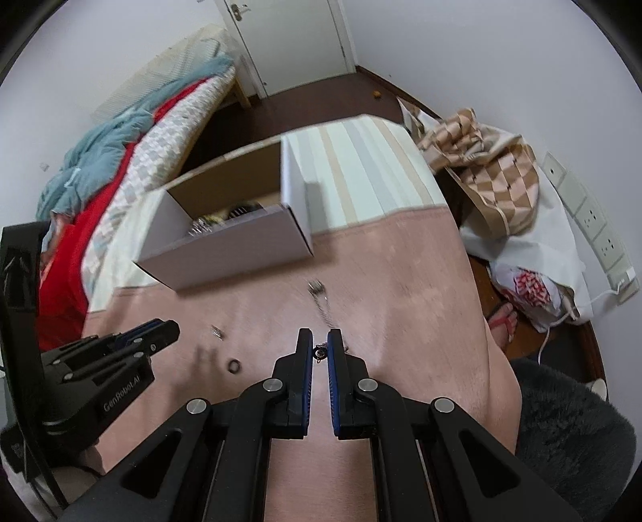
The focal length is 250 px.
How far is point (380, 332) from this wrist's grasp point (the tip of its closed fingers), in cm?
7.5

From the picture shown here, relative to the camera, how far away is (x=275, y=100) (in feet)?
5.585

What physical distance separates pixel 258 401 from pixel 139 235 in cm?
43.2

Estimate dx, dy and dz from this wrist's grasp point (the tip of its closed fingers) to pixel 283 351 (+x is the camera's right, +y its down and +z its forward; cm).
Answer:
(-3.1, 2.9, 6.9)

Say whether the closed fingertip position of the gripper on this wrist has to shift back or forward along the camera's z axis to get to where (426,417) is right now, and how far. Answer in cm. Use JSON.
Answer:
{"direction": "back", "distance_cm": 6.9}

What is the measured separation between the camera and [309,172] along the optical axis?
30.9cm

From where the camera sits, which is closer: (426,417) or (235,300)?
(426,417)

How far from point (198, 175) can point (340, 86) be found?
6.325 ft

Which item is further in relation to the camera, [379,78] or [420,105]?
[379,78]

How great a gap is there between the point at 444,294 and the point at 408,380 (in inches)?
3.00

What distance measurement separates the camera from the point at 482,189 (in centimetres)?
51.6

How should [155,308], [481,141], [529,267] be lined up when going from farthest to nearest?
[481,141]
[529,267]
[155,308]

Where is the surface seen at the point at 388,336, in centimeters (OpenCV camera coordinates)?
(5.4, 4.9, 18.3)

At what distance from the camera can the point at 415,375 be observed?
0.163 m

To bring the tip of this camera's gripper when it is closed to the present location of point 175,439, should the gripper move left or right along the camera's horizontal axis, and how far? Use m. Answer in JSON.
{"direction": "left", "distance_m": 0.041}

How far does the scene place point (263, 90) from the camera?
1779mm

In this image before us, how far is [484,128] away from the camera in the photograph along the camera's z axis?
0.552 meters

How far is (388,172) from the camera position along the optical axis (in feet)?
0.888

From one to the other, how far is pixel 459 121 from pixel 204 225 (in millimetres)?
661

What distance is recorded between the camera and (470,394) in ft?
0.467

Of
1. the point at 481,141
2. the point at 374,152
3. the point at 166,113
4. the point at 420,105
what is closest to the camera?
the point at 374,152

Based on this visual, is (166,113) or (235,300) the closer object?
(235,300)

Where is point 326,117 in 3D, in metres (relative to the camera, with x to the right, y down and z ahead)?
(0.042, -0.956, 1.302)

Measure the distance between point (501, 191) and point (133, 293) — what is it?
0.803 metres

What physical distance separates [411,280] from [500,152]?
590 mm

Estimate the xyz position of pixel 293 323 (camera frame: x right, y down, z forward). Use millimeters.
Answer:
(-22, 43, 209)

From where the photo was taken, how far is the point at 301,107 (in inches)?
58.21
